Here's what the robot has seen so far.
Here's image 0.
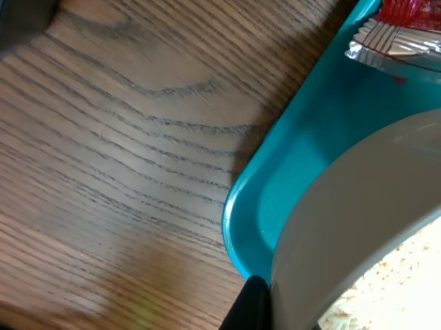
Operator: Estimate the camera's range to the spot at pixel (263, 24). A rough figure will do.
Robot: 132 mm
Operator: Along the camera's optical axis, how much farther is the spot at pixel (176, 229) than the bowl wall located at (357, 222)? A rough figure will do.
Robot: 121 mm
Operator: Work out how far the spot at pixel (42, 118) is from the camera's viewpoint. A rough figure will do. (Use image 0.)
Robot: 164 mm
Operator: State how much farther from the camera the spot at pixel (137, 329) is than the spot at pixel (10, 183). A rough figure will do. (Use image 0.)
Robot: 39 mm
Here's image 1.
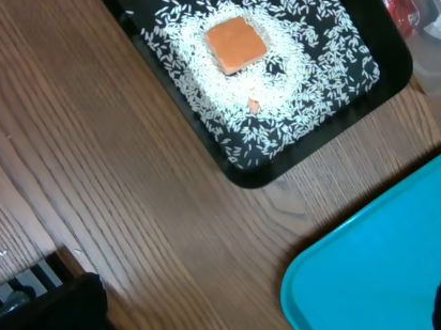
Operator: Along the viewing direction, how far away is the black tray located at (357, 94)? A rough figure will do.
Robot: 313 mm
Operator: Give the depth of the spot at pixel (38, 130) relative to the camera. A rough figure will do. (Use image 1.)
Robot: 313 mm
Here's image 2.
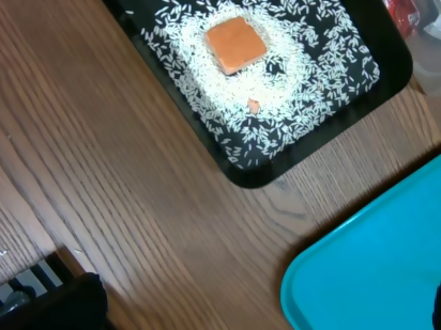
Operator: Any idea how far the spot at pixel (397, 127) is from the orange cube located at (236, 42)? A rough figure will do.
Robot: 176 mm
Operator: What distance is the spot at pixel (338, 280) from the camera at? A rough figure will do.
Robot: 332 mm
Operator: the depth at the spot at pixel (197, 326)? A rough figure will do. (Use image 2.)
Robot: 332 mm
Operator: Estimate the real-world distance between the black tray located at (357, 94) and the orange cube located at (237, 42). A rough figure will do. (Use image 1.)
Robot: 122 mm
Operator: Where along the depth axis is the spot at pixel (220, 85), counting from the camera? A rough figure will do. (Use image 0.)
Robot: 146 mm
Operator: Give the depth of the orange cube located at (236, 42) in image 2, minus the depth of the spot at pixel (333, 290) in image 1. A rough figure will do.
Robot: -49 mm
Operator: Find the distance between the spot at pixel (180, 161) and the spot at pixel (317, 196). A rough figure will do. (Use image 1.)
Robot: 132 mm
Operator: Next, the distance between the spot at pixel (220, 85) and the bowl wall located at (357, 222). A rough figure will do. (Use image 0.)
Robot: 98 mm
